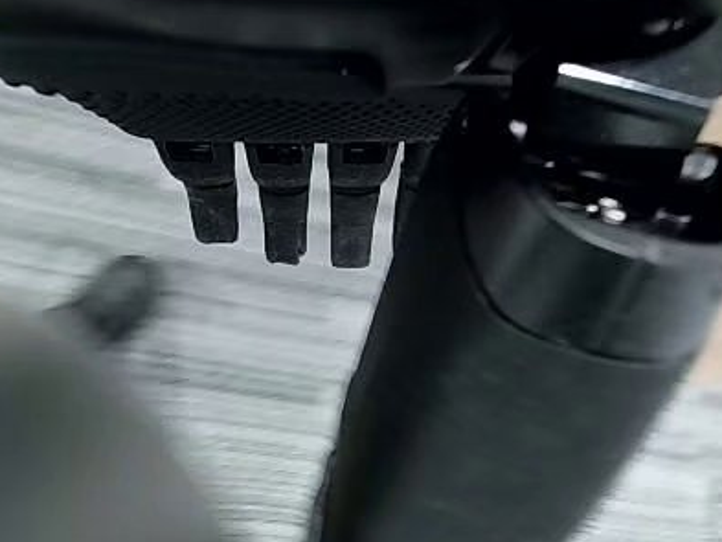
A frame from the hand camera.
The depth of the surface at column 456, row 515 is 7 centimeters.
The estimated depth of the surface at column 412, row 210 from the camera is 7 centimeters.
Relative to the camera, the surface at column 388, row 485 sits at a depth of 8 centimeters.
